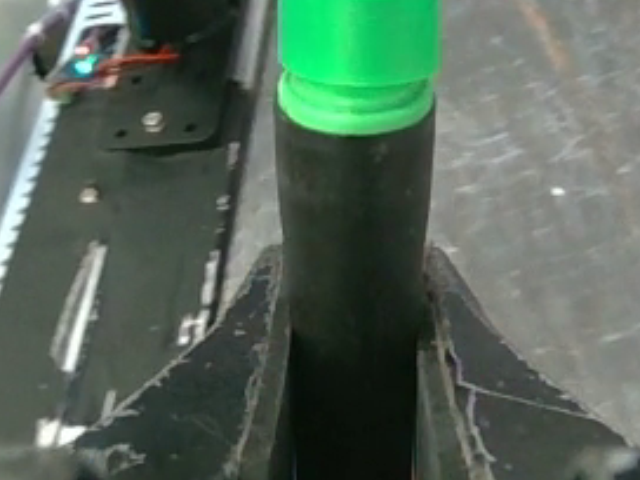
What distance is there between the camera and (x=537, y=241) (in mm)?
467

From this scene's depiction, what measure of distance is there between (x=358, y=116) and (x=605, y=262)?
37.8 cm

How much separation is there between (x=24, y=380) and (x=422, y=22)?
43.4cm

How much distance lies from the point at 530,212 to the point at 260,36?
20.8 cm

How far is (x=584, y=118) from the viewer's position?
1.640ft

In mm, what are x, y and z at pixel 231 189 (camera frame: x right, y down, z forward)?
(-45, -27, 532)

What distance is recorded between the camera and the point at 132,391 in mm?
477

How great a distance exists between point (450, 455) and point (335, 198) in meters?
0.029

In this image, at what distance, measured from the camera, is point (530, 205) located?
1.573 feet

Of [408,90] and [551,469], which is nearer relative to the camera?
[551,469]

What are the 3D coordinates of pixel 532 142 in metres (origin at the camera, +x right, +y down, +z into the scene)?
(0.107, -0.049, 0.500)

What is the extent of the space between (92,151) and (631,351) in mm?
308

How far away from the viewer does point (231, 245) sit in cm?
51.2

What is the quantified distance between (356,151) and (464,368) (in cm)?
2.3

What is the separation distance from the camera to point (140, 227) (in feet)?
1.740

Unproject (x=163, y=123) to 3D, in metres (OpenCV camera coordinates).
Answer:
(-0.084, -0.064, 0.557)

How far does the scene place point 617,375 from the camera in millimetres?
421

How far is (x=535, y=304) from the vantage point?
0.449 meters

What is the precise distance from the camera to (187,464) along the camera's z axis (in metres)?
0.076
